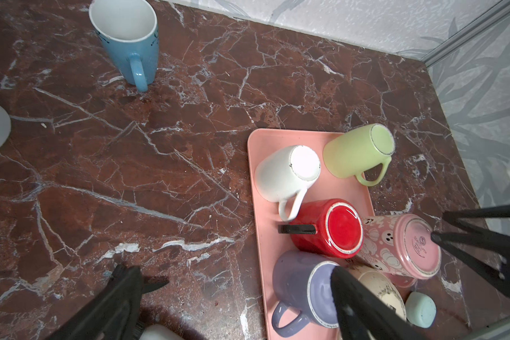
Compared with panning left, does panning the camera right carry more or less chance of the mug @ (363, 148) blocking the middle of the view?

More.

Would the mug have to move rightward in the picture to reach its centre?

No.

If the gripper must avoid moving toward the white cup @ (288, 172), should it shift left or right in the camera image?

Left.

